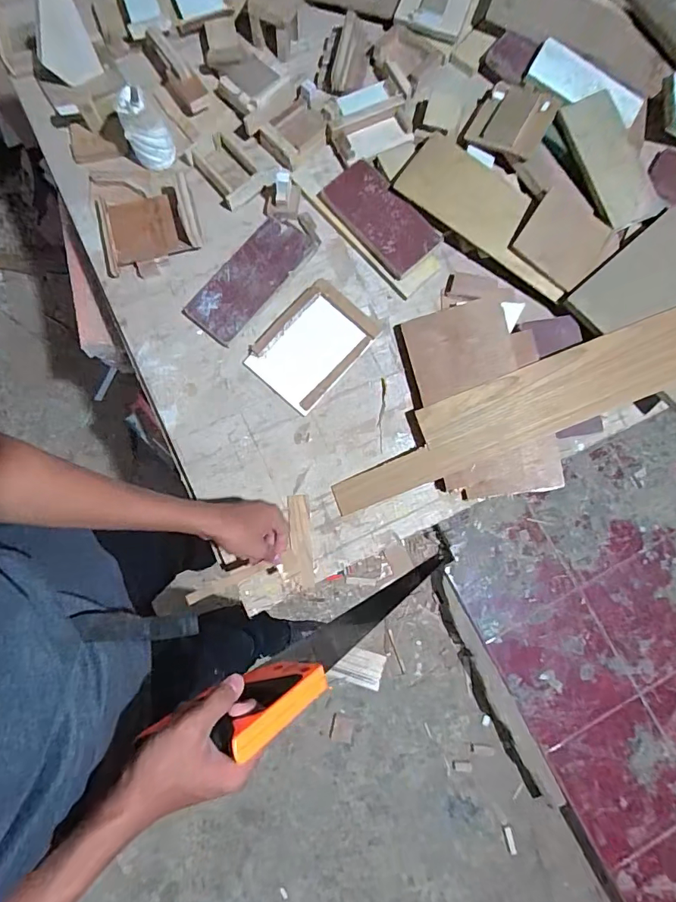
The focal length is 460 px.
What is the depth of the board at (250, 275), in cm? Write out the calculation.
Endpoints: (302, 221), (203, 331)
Physical size ~ 23.5 cm
Apparent size = sqrt((302 - 203)**2 + (331 - 221)**2) = 148 px
Depth = focal length * physical size / apparent size = 460 * 23.5 / 148 = 73.0 cm
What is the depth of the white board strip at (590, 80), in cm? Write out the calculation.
Endpoints: (532, 57), (638, 115)
Physical size ~ 19.9 cm
Apparent size = sqrt((638 - 532)**2 + (115 - 57)**2) = 121 px
Depth = focal length * physical size / apparent size = 460 * 19.9 / 121 = 75.7 cm
